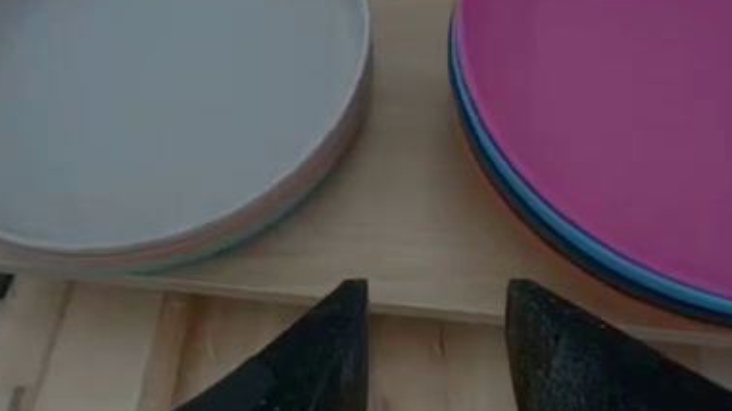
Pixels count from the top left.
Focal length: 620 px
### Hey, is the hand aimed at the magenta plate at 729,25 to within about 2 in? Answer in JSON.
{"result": false}

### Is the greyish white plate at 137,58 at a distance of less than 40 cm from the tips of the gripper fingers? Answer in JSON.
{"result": true}

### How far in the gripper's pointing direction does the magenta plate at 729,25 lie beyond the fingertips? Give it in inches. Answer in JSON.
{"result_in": 6.5}

